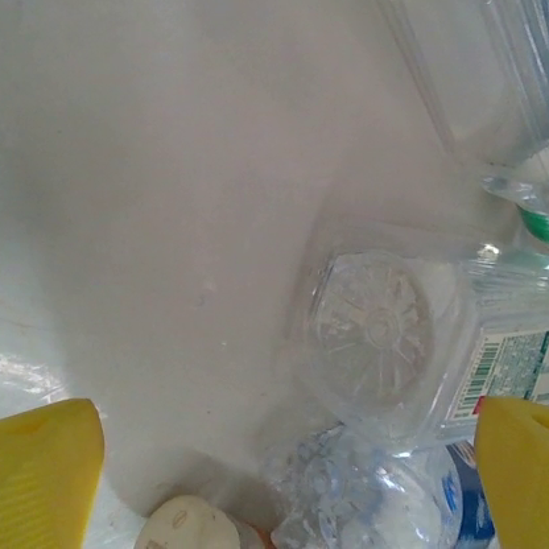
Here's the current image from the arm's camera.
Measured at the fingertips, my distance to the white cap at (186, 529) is 9.5 cm.
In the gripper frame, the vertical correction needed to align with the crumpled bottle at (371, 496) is 7.9 cm down.
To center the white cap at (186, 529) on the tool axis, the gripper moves 3.1 cm left and 8.2 cm down.
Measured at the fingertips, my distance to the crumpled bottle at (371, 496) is 9.6 cm.
